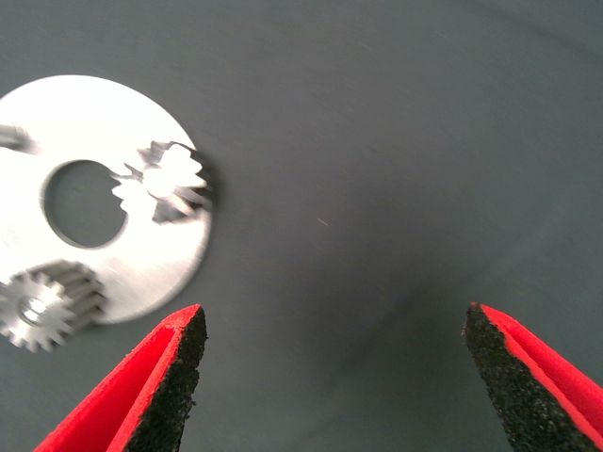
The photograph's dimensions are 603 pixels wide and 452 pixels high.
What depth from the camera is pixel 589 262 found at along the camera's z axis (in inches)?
8.27

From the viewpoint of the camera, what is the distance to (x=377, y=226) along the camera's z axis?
20.6cm

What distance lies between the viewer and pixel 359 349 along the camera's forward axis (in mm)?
215

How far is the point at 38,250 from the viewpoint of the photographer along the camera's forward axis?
198 millimetres

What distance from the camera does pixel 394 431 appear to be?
0.222m

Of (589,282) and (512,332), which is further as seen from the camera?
(589,282)

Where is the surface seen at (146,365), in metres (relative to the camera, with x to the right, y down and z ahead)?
(-0.033, 0.028, 0.077)

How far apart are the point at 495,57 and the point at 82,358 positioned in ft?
0.958

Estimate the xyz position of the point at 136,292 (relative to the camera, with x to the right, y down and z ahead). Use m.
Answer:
(-0.093, 0.033, 0.202)

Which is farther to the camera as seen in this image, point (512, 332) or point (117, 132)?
point (117, 132)

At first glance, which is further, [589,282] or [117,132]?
[589,282]

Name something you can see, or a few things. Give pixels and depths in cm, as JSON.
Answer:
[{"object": "disc", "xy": [95, 113], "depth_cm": 18.9}]

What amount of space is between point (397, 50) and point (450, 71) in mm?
31

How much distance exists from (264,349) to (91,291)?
101 mm

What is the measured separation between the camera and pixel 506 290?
212mm

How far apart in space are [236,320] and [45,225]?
118 millimetres

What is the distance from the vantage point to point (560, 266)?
21.0 cm

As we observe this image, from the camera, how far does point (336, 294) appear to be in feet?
0.692
